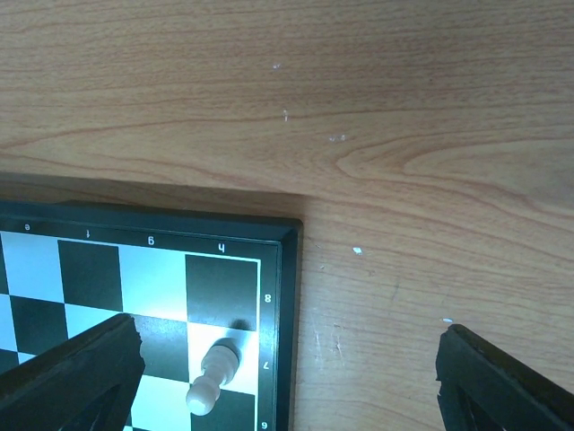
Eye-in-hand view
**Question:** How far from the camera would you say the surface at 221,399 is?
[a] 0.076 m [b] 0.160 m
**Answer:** b

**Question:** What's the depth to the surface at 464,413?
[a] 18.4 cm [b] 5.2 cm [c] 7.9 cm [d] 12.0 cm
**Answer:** c

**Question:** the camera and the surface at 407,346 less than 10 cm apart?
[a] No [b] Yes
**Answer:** a

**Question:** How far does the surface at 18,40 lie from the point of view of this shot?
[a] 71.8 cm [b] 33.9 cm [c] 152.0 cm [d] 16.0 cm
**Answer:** d

